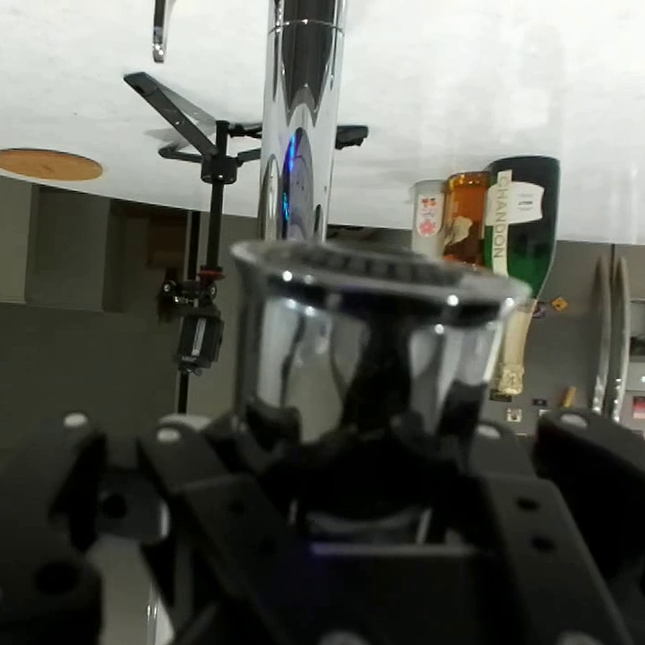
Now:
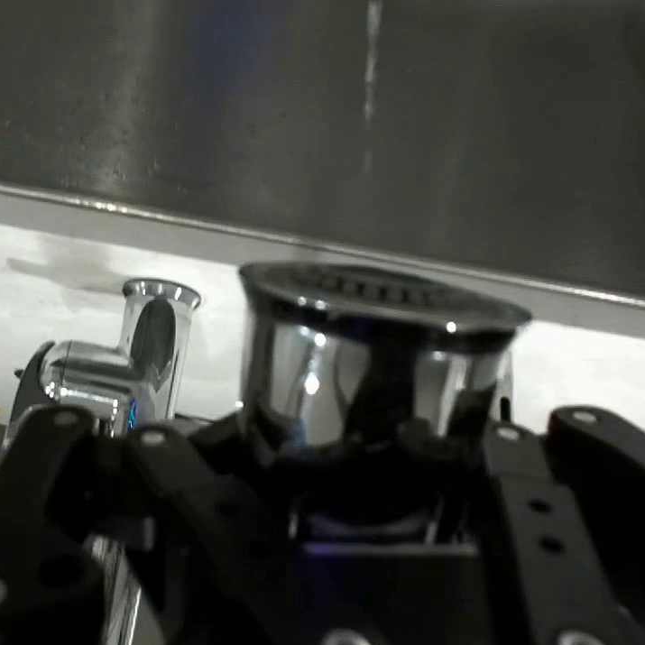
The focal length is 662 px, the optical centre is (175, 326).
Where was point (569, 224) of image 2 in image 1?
out of view
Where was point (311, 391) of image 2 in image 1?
moved
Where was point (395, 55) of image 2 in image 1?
out of view
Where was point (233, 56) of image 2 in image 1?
out of view
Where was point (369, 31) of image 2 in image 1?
out of view
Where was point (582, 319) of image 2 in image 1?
out of view
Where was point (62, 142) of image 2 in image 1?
out of view
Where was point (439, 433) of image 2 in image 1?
on the gripper
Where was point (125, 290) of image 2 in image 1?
out of view
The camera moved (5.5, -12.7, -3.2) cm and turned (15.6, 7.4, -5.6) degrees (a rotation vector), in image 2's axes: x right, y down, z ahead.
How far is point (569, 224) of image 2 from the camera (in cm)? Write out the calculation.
Same point in image 1: out of view, so can't triangulate
Estimated depth ≈ 38.6 cm
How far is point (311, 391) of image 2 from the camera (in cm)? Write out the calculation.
Same point in image 1: it moved, so can't triangulate
Estimated depth ≈ 11.1 cm
